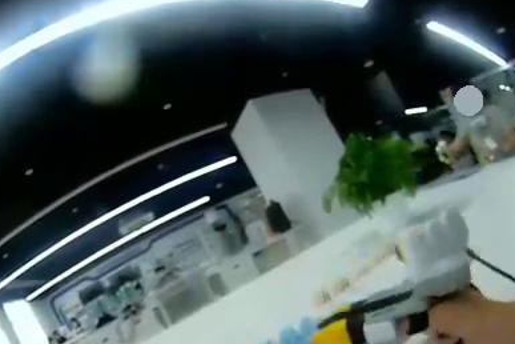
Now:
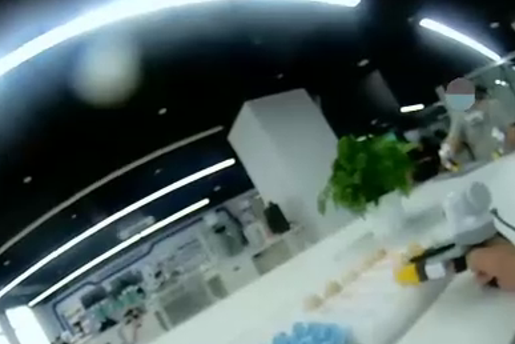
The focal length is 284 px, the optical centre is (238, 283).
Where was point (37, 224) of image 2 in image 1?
[38, 217]
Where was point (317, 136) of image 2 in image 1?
[320, 136]
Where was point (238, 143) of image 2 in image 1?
[241, 141]
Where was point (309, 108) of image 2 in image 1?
[313, 108]
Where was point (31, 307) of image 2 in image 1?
[29, 301]
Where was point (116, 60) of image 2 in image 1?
[116, 57]
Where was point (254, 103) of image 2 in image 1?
[258, 101]
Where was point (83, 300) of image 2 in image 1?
[81, 295]
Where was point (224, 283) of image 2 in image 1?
[224, 280]
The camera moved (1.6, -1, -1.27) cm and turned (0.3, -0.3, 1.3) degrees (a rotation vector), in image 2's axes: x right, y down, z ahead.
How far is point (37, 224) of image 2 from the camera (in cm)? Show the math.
Same point in image 1: (38, 217)
Lens distortion: too large to triangulate
Depth by eye ≈ 338.2 cm
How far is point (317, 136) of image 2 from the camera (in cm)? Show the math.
Same point in image 1: (320, 136)
Lens distortion: too large to triangulate
Depth by eye ≈ 344.5 cm
